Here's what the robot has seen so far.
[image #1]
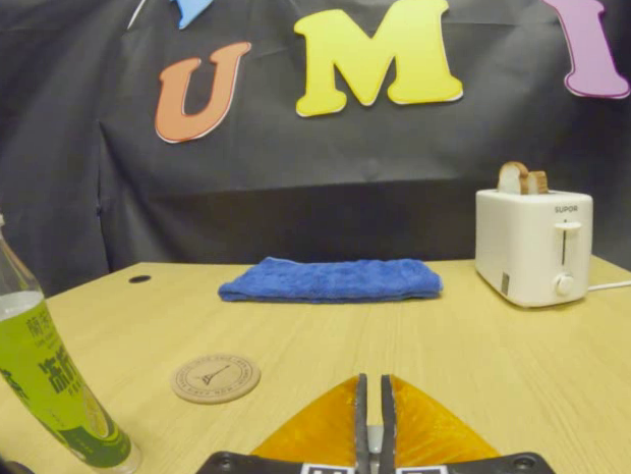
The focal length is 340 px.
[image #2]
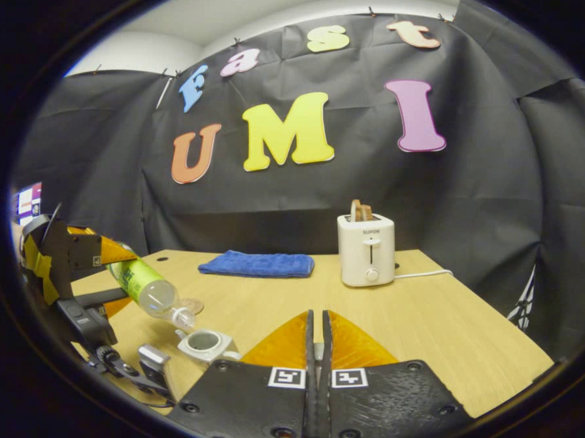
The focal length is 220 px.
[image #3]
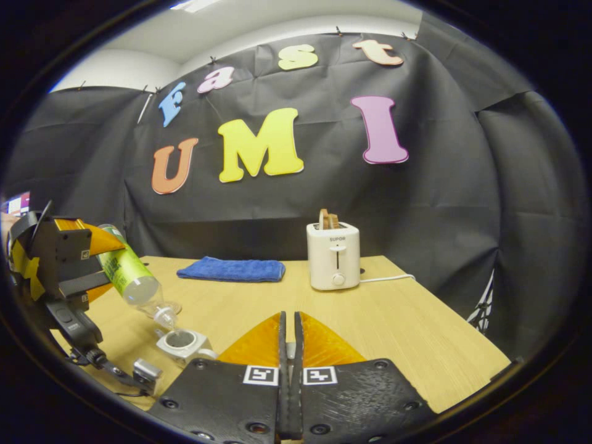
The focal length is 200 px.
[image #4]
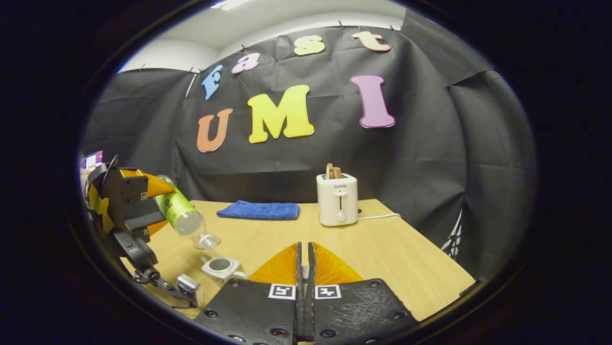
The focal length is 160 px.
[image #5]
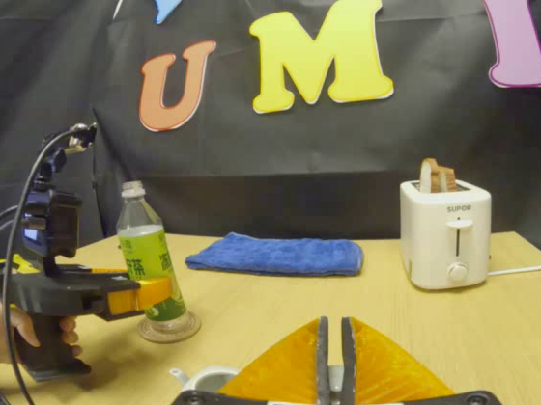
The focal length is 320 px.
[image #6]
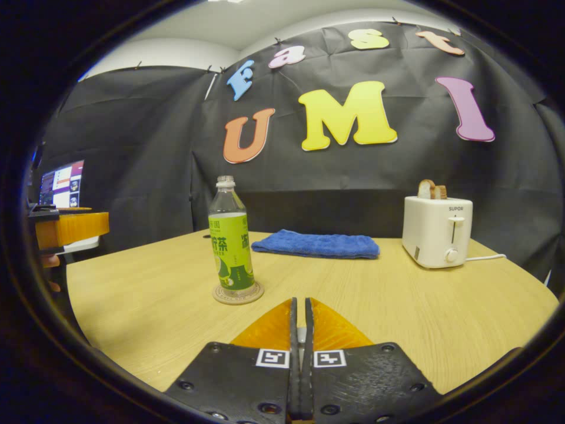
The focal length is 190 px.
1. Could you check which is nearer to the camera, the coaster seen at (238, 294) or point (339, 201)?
the coaster seen at (238, 294)
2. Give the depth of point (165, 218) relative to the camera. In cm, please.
110.5 cm
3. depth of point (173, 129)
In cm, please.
111.7 cm
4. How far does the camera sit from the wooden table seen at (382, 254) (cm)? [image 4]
30.1 cm
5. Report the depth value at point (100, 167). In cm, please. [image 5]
121.1 cm
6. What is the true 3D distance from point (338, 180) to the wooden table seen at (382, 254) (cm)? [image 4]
28.0 cm
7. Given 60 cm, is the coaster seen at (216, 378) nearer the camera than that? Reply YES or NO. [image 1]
YES
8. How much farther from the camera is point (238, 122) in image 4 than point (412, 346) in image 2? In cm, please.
59.8 cm
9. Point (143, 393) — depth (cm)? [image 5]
25.9 cm
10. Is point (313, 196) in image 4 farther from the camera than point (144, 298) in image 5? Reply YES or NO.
YES
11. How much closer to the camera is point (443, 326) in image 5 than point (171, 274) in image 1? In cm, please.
43.7 cm
